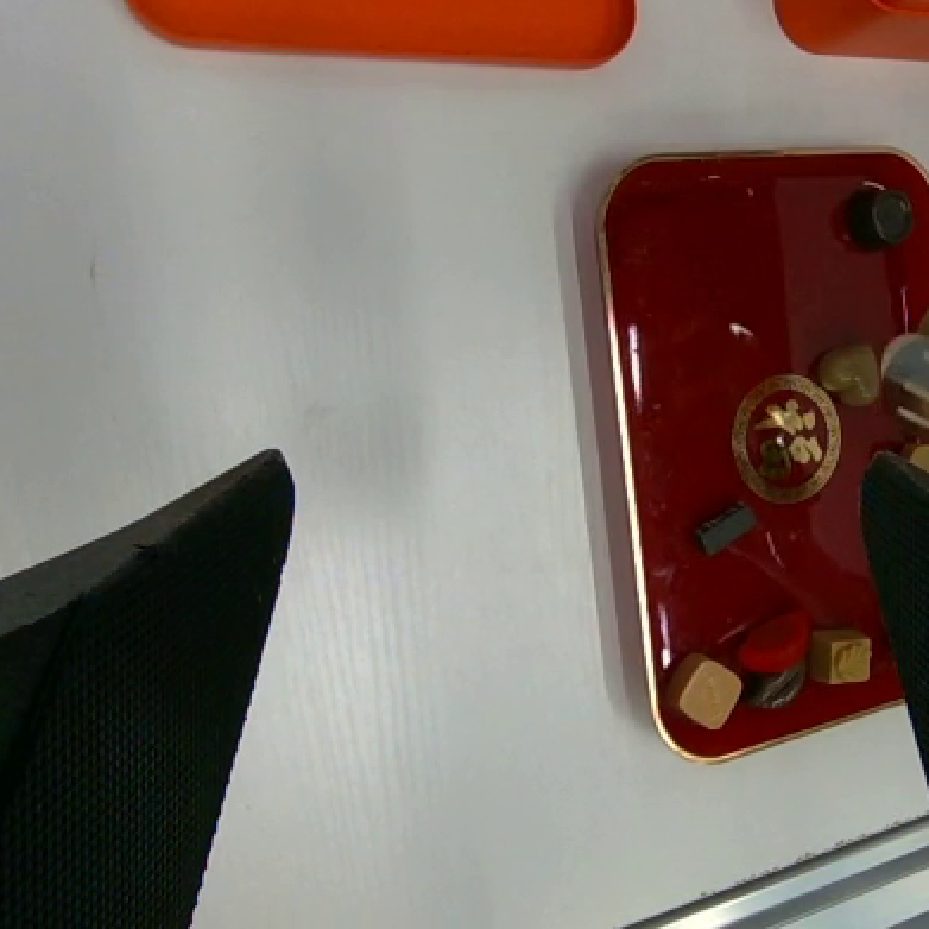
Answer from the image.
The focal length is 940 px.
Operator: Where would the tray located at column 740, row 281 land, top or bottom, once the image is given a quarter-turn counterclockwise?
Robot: top
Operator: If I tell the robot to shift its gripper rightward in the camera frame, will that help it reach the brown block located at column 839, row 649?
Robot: yes
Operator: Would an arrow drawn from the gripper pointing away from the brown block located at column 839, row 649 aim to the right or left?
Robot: left
